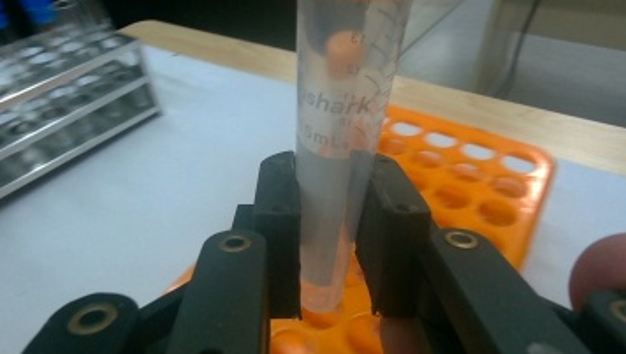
**Question:** Depth reading at point <23, 178>? Report lengths in metres. Roughly is fine. Number only.
**Answer:** 0.28

**Question:** Could you estimate how far point <445, 242> is from the camera? Report lengths in metres. Roughly is fine. Number only.
**Answer:** 0.07

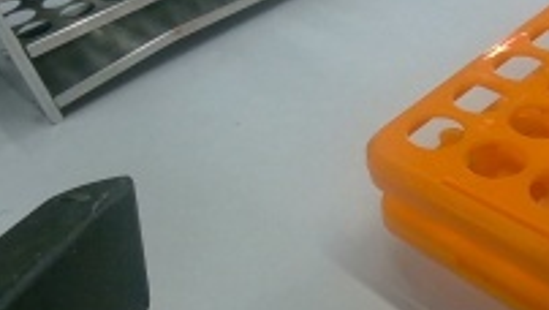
**Question:** Depth reading at point <178, 159>? Report lengths in metres. Roughly is fine. Number only.
**Answer:** 0.29

**Question:** Could you estimate how far point <539, 251> is from the camera? Report lengths in metres. Roughly is fine. Number only.
**Answer:** 0.14

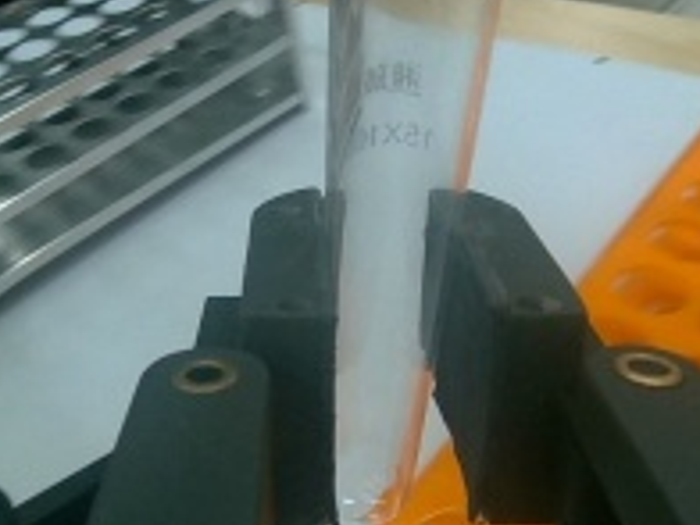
**Question:** Depth reading at point <644, 44>? Report lengths in metres. Roughly is fine. Number only.
**Answer:** 0.44

**Question:** Could you estimate how far point <23, 62> is from the camera? Report lengths in metres. Roughly is fine. Number only.
**Answer:** 0.30

